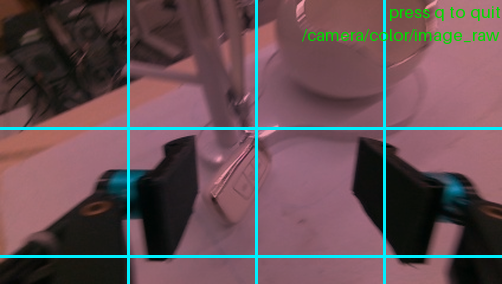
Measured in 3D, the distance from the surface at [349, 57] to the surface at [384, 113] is 3.1 in.
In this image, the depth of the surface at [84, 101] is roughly 49.6 in.
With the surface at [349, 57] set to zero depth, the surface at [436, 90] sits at 3.2 in.
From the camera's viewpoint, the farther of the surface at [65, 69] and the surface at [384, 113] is the surface at [65, 69].
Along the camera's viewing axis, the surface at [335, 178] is 8.4 in out.
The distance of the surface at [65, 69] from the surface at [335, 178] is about 53.3 in.
